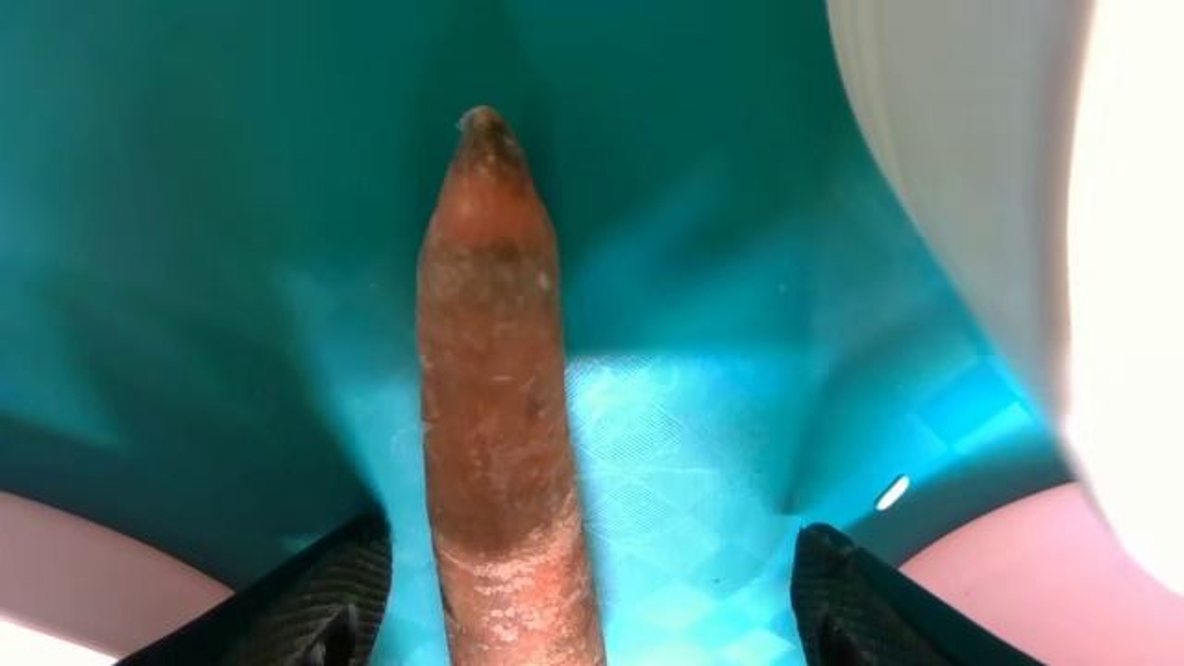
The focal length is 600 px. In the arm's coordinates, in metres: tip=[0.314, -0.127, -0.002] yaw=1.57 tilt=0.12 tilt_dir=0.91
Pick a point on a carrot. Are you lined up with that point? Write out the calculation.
Carrot: pixel (504, 500)
Spot straight below the gripper: (587, 547)
Gap right in the image ~ -0.010 m
Gap up in the image ~ 0.024 m
Image right, in the arm's axes = (cos(yaw), sin(yaw)) = (cos(1.57), sin(1.57)) = (0.001, 1.000)
Image up, in the arm's axes = (-sin(yaw), cos(yaw)) = (-1.000, 0.001)
Move = gap right * image right + gap up * image up = -0.010 * (0.001, 1.000) + 0.024 * (-1.000, 0.001) = (-0.024, -0.010) m
Goal = tip + move = (0.314, -0.127) + (-0.024, -0.010) = (0.290, -0.137) m
Length of the move = sqrt((-0.024)**2 + (-0.010)**2) = 0.026 m
Lined up (within 0.02 m)? 0.026 >= 0.02, so no
